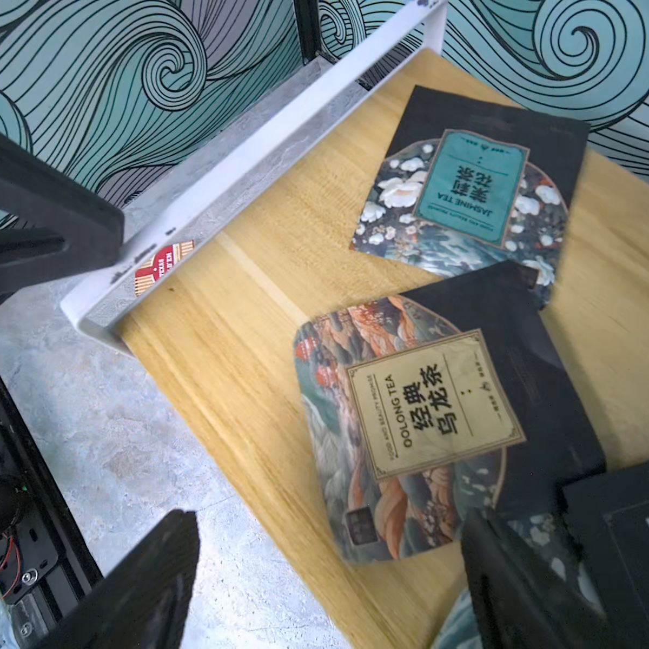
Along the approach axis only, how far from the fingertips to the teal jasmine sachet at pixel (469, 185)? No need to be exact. The fingertips would draw level with the teal jasmine sachet at pixel (469, 185) after a forward move of 4 inches.
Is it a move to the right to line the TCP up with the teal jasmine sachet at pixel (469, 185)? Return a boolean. true
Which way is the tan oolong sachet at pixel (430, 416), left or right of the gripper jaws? Compared with the jaws, the tan oolong sachet at pixel (430, 416) is off to the right.
